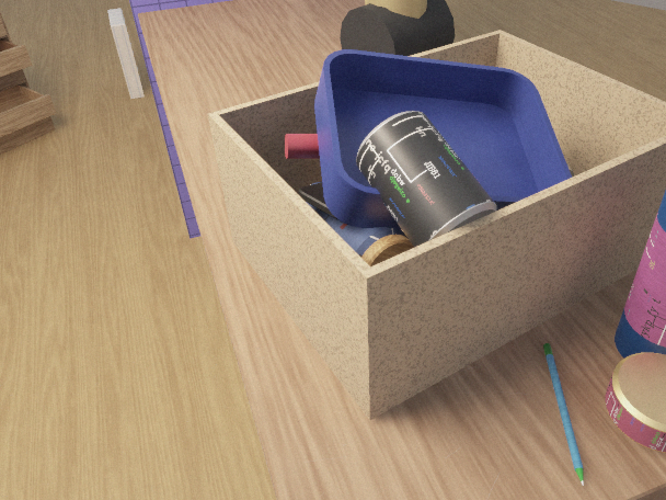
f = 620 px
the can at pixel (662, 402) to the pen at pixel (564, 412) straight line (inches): 3.1
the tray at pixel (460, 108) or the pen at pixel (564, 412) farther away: tray
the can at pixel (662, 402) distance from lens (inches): 19.7
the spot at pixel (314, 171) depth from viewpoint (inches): 29.3
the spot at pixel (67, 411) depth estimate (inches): 53.4
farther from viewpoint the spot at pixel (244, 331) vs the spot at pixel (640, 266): spot at pixel (244, 331)
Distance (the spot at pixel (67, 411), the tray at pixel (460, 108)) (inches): 43.5
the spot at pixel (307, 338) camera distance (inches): 24.5
